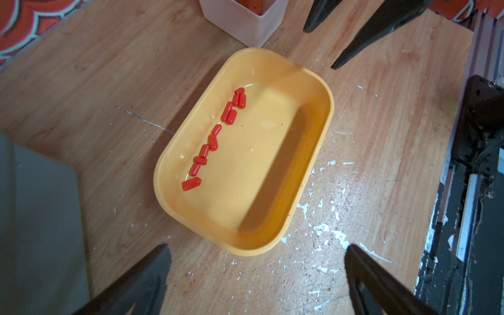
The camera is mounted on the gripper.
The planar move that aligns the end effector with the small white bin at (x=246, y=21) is 1.3 centimeters to the left and 13.9 centimeters up.
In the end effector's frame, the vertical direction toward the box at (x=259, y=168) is down.
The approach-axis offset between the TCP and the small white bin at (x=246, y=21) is 29.4 centimeters.
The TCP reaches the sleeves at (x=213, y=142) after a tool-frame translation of 6.4 centimeters to the left, 2.3 centimeters down and 19.3 centimeters forward.
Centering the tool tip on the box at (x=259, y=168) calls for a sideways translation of 0.8 centimeters to the right.
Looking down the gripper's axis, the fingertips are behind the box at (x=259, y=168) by 17.4 centimeters.
